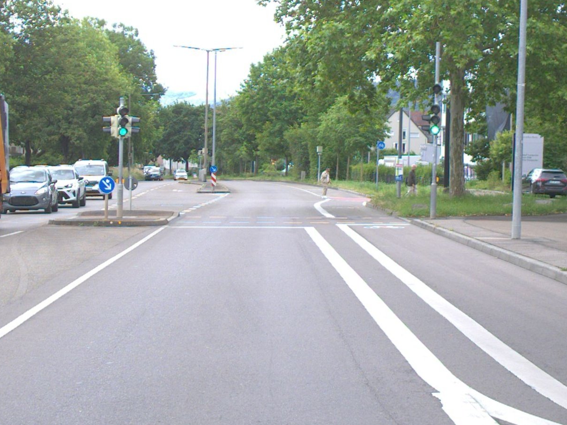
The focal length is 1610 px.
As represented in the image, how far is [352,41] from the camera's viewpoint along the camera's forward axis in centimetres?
4778

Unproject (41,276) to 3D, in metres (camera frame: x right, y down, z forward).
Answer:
(-3.12, 0.82, 20.72)

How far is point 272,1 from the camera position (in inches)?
2063

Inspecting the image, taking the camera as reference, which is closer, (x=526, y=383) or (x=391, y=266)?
(x=526, y=383)

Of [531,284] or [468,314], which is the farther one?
[531,284]

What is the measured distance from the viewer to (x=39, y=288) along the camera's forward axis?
62.6 ft

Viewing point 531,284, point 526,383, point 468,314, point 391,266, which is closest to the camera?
point 526,383

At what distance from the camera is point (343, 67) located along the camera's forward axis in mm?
48538

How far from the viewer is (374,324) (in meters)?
15.1

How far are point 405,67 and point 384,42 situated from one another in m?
1.15

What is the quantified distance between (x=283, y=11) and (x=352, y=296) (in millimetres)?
34168

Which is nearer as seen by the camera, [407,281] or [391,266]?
[407,281]

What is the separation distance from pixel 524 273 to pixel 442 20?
2410 cm

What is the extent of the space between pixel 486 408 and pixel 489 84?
46.1 metres

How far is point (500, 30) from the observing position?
1889 inches

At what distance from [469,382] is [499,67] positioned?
37.4 meters

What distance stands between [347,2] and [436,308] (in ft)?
121

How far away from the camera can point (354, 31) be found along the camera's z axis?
47842 mm

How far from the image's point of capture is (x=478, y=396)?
10527 millimetres

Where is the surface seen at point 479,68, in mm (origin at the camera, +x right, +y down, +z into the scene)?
(6559, -4795, 54161)

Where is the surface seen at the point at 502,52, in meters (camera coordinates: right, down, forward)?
(7.39, -5.36, 54.76)

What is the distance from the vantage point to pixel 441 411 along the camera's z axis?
387 inches

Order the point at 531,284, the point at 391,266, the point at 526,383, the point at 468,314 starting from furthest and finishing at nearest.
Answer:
the point at 391,266 > the point at 531,284 > the point at 468,314 > the point at 526,383
